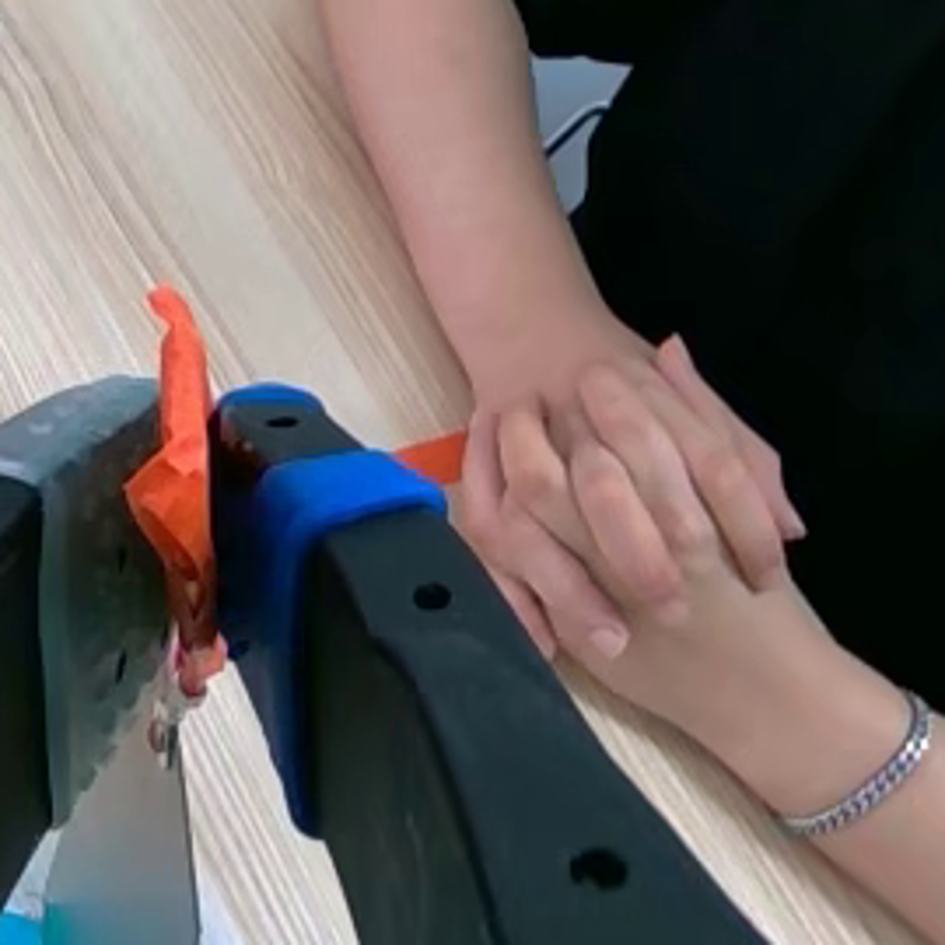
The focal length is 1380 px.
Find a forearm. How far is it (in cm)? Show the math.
Location: (425, 29)
Endpoints: (363, 136), (529, 81)
Apparent span = sqrt((529 - 363)^2 + (136 - 81)^2) = 175 px
True span ≈ 7.7 cm
Depth = focal length * true span / apparent span = 1380 * 7.7 / 175 = 60.7 cm
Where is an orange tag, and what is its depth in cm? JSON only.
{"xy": [169, 498], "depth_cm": 11.0}
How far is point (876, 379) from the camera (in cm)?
59.1
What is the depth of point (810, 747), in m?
0.48
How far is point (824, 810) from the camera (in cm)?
48.9
